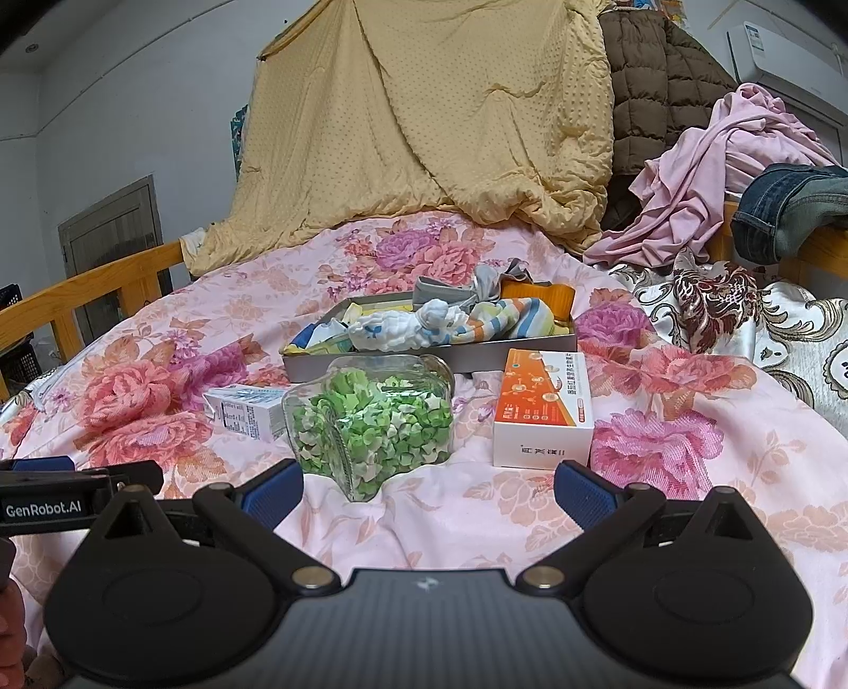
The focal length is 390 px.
need distance the grey tray @ column 482, row 357 to the orange-and-white box @ column 544, row 408
Answer in centimetres. Roughly is fine.
13cm
Width of the orange-and-white box please. Answer in centimetres. Roughly is fine.
7cm
The grey tray and the orange-and-white box: which is further from the camera?
the grey tray
